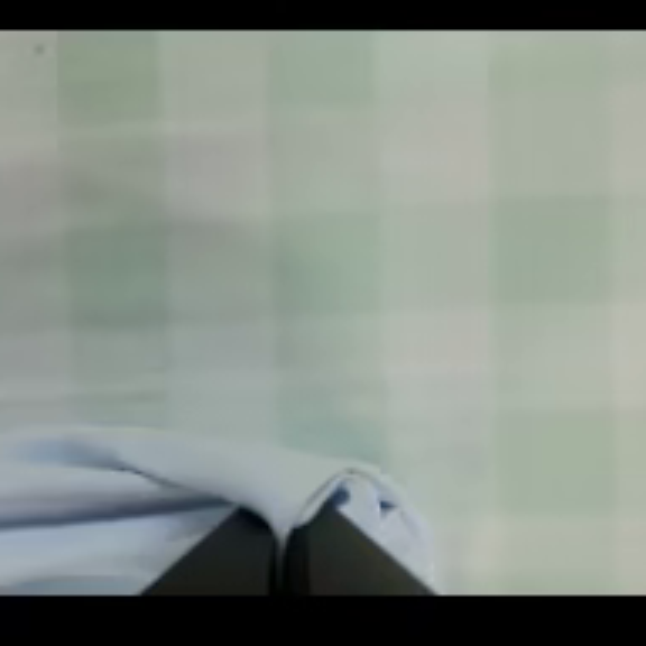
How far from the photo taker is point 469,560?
28.5 centimetres

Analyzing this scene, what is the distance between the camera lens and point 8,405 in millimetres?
289

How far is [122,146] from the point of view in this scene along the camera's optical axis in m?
0.288

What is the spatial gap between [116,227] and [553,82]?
0.167m

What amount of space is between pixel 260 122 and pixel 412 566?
0.570ft

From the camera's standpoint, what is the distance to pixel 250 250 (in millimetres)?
285

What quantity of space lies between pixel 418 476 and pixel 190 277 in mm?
112

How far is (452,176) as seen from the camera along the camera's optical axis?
28.1cm

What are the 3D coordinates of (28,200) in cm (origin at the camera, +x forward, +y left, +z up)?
(28.9, 11.2, 4.7)

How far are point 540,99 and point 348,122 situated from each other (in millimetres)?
68

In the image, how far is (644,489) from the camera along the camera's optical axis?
0.920 ft

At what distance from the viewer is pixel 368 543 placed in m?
0.154

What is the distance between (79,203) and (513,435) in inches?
7.18

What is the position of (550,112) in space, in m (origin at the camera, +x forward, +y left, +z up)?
(0.282, -0.080, 0.074)

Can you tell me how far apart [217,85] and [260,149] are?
0.095 ft

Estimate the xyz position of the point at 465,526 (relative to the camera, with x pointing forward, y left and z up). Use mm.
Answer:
(285, -53, -75)

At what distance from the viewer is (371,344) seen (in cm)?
28.3

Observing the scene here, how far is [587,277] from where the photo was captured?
278 mm
